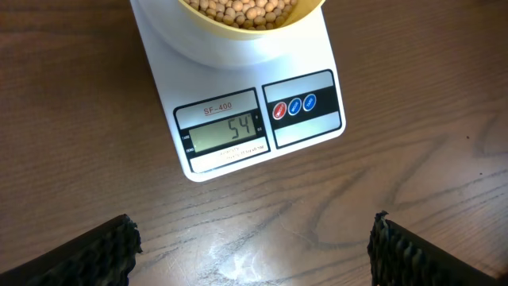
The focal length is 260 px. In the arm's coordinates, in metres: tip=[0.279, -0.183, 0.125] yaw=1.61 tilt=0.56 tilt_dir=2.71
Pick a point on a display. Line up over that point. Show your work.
Display: at (233, 129)
Spot straight below the gripper: (213, 187)
Offset right in the image ≈ 0.014 m
Offset up in the image ≈ 0.048 m
Image right, in the arm's axes = (cos(yaw), sin(yaw)) = (cos(1.61), sin(1.61)) = (-0.039, 0.999)
Image up, in the arm's axes = (-sin(yaw), cos(yaw)) = (-0.999, -0.039)
Move = offset right * image right + offset up * image up = 0.014 * (-0.039, 0.999) + 0.048 * (-0.999, -0.039) = (-0.048, 0.012) m
Target = tip + move = (0.279, -0.183) + (-0.048, 0.012) = (0.231, -0.171) m
Length of the move = sqrt((-0.048)^2 + 0.012^2) = 0.049 m
Lined up before moving (within 0.02 m)? 0.049 >= 0.02, so no
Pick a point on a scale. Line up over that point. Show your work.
Scale: at (249, 91)
Spot straight below the gripper: (213, 187)
Offset right in the image ≈ 0.026 m
Offset up in the image ≈ 0.079 m
Image right, in the arm's axes = (cos(yaw), sin(yaw)) = (cos(1.61), sin(1.61)) = (-0.039, 0.999)
Image up, in the arm's axes = (-sin(yaw), cos(yaw)) = (-0.999, -0.039)
Move = offset right * image right + offset up * image up = 0.026 * (-0.039, 0.999) + 0.079 * (-0.999, -0.039) = (-0.080, 0.023) m
Target = tip + move = (0.279, -0.183) + (-0.080, 0.023) = (0.199, -0.160) m
Length of the move = sqrt((-0.080)^2 + 0.023^2) = 0.083 m
Lined up before moving (within 0.02 m)? 0.083 >= 0.02, so no
